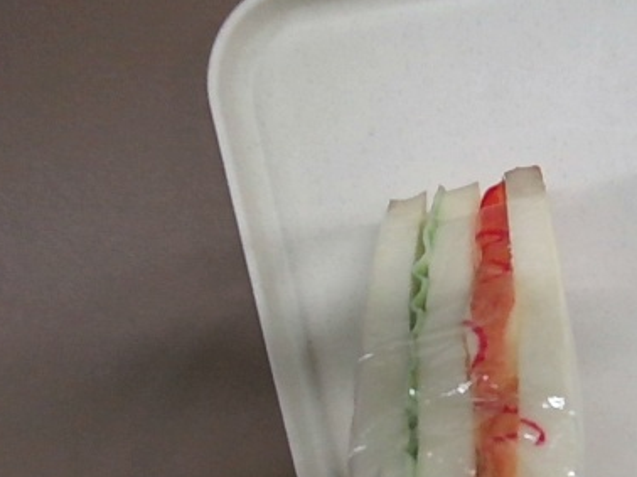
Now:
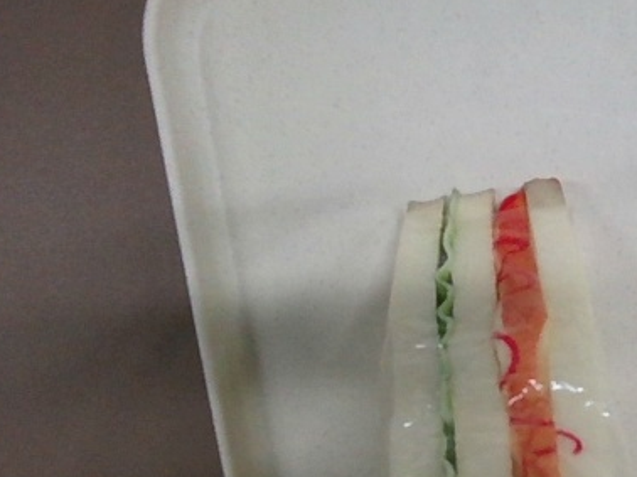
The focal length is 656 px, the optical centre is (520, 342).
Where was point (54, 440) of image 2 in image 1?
[144, 438]
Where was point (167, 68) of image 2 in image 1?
[227, 112]
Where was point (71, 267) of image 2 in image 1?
[152, 287]
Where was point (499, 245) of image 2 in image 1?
moved
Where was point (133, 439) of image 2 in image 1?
[211, 433]
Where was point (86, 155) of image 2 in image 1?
[161, 191]
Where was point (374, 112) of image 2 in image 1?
[405, 137]
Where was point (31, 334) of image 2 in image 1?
[120, 347]
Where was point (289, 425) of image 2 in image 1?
[345, 413]
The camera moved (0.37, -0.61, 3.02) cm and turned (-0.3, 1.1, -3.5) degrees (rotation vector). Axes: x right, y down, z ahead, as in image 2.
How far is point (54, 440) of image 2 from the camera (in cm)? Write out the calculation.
Same point in image 1: (144, 438)
Lens distortion: small
Corrected for the turn = (144, 438) rotated by (0.3, -1.1, 3.5) degrees = (122, 412)
Disparity in x = 122 - 54 = 68 px
Pixels from centre = 122 - 520 = -398 px
Depth = (focal length * move right - pixels from centre * move ahead) / disparity = (656 * 0.37 - (-398) * 3.02) / 68 = (242.72 - (-1201.96)) / 68 = 1444.68 / 68 = 21.2 cm
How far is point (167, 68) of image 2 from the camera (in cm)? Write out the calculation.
Same point in image 1: (227, 112)
Lens distortion: small
Corrected for the turn = (227, 112) rotated by (0.3, -1.1, 3.5) degrees = (226, 88)
Disparity in x = 226 - 167 = 59 px
Pixels from centre = 226 - 520 = -294 px
Depth = (focal length * move right - pixels from centre * move ahead) / disparity = (656 * 0.37 - (-294) * 3.02) / 59 = (242.72 - (-887.88)) / 59 = 1130.6 / 59 = 19.2 cm
